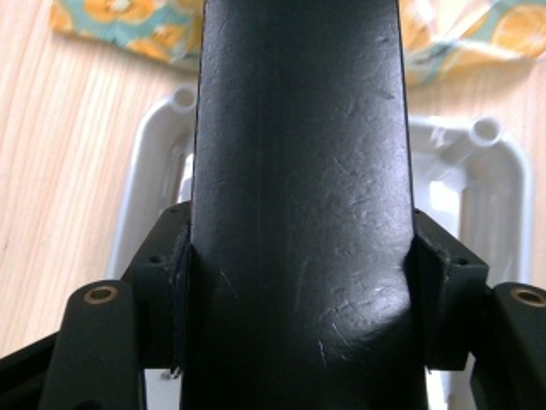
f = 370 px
depth offset pixel [48, 16] relative to pixel [417, 163]	1.4 inches
depth to the box @ [297, 171]	3.4 inches
range to pixel [261, 241]	3.2 inches
pixel [12, 224] camera range	9.4 inches
camera range to pixel [145, 339]	2.8 inches
spatial distance the box @ [297, 171] to pixel [207, 368]	1.8 inches
camera-nearest of pixel [207, 368] and pixel [72, 113]	Pixel [207, 368]
